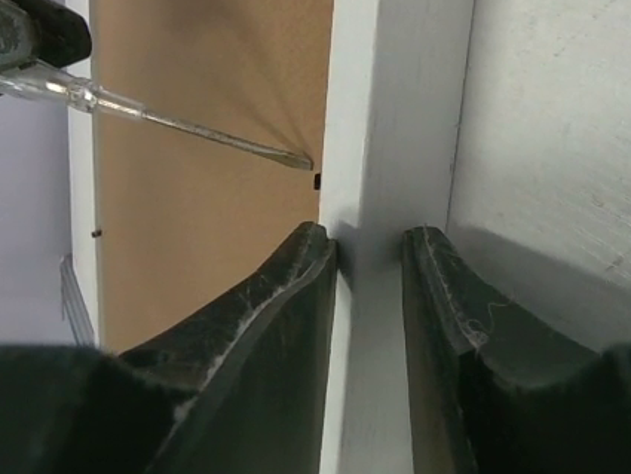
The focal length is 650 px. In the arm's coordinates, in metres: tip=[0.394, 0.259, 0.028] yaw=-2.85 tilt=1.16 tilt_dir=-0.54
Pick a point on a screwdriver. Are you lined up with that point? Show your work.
Screwdriver: pixel (37, 80)
Spot straight below the gripper: (368, 237)
Error right in the picture ~ -0.092 m
Error up in the picture ~ 0.036 m
Picture right, in the arm's axes = (cos(yaw), sin(yaw)) = (cos(-2.85), sin(-2.85)) = (-0.958, -0.287)
Picture up, in the arm's axes = (-sin(yaw), cos(yaw)) = (0.287, -0.958)
Move = error right * picture right + error up * picture up = -0.092 * (-0.958, -0.287) + 0.036 * (0.287, -0.958) = (0.098, -0.008) m
Target = tip + move = (0.394, 0.259) + (0.098, -0.008) = (0.492, 0.251) m
Distance to move = sqrt(0.098**2 + (-0.008)**2) = 0.098 m
Lined up (within 0.02 m)? 0.098 >= 0.02, so no
